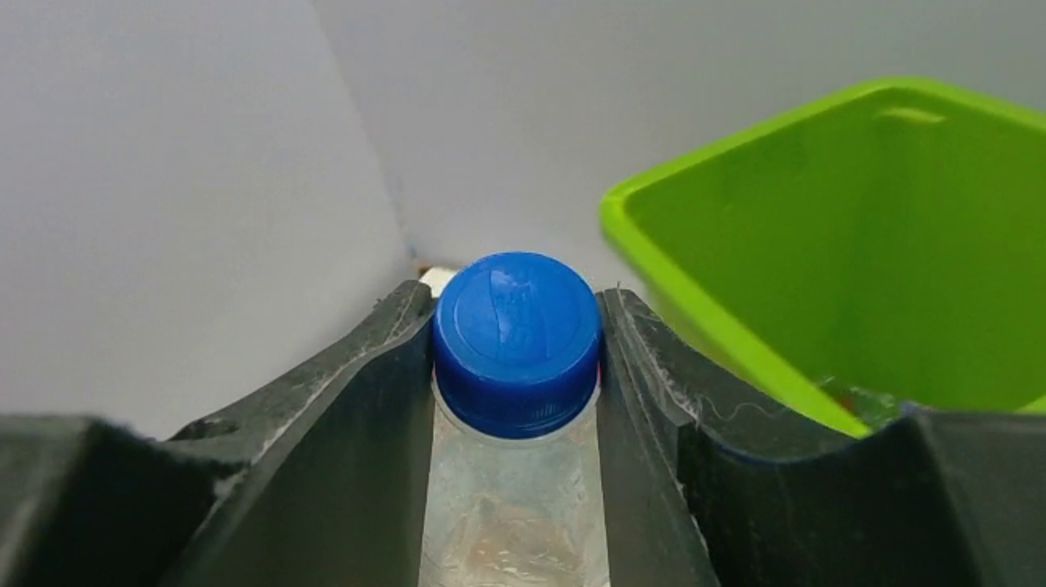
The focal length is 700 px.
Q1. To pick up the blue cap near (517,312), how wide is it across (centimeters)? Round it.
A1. To grasp the blue cap near (517,312), the gripper must open about 3cm.

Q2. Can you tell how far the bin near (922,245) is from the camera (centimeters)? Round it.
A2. Measured from the camera, the bin near (922,245) is 58cm away.

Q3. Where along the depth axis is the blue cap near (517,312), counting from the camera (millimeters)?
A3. The z-distance from the camera to the blue cap near (517,312) is 120mm.

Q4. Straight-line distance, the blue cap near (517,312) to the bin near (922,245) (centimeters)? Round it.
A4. Straight-line distance, the blue cap near (517,312) to the bin near (922,245): 57cm.

